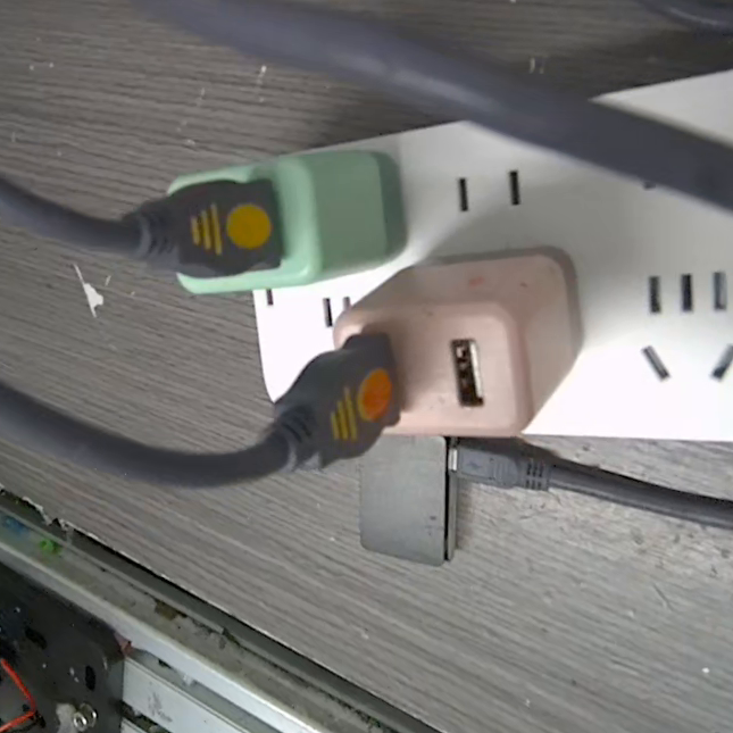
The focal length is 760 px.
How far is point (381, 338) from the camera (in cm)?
14.7
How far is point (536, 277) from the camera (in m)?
0.152
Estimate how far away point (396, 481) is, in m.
0.238
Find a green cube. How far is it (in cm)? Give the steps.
Position in the image: (338, 191)
Edges: (279, 159), (296, 285)
Size in the image = sqrt((296 - 279)^2 + (285 - 159)^2) = 127 px
True size ≈ 2.6 cm
Depth = focal length * true size / size in the image = 760 * 2.6 / 127 = 15.6 cm
